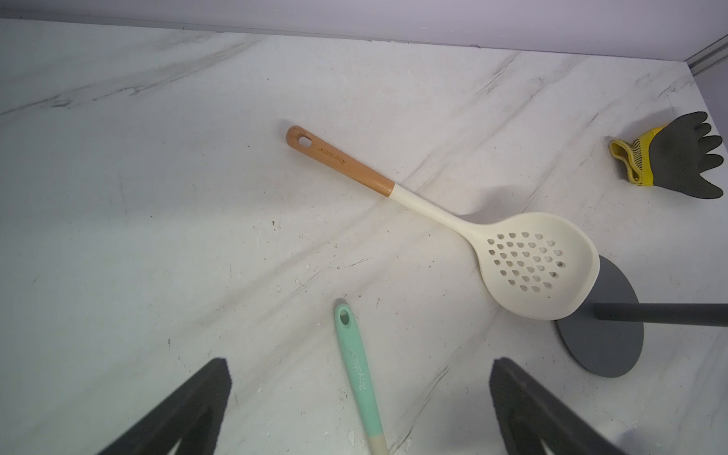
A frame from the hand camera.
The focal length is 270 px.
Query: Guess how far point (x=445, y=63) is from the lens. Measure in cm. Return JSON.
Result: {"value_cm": 37.2}
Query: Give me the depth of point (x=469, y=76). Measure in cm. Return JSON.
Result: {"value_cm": 37.8}
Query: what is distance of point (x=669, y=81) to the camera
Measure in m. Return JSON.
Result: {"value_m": 0.497}
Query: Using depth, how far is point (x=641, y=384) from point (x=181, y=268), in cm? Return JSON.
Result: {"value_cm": 54.0}
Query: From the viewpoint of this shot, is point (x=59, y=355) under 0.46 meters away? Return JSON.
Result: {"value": true}
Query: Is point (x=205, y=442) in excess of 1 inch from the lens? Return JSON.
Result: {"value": true}
